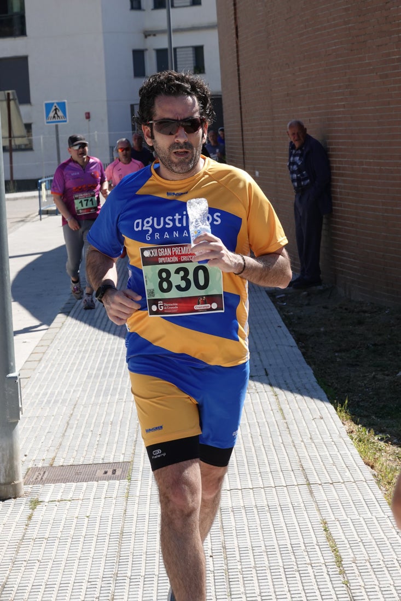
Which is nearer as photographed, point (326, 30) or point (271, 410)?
point (271, 410)

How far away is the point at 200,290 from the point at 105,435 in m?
2.73

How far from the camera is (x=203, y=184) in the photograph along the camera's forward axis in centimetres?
372

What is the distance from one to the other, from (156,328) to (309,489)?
175cm

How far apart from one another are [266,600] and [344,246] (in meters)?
7.23

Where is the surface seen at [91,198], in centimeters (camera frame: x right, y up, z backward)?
(-134, 125, -1071)

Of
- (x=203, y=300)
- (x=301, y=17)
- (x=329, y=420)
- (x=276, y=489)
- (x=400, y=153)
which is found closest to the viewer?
(x=203, y=300)

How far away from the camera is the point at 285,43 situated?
1188cm

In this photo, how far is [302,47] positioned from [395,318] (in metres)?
4.12

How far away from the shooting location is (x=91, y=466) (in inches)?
216

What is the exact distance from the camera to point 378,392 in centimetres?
699

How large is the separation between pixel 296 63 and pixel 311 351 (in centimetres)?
483

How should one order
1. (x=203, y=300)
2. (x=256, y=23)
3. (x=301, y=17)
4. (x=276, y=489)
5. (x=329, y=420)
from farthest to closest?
(x=256, y=23), (x=301, y=17), (x=329, y=420), (x=276, y=489), (x=203, y=300)

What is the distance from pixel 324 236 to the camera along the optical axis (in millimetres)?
11352

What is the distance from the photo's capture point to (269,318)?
9672mm

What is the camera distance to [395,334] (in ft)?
28.3

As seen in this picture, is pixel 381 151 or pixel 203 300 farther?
pixel 381 151

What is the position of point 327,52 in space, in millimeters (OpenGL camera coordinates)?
(1517, 2953, -10430)

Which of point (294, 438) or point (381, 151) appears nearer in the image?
point (294, 438)

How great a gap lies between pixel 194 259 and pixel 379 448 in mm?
2748

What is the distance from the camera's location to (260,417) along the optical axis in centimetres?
623

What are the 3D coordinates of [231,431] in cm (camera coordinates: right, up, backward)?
(13, -56, -372)

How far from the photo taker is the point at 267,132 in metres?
13.5
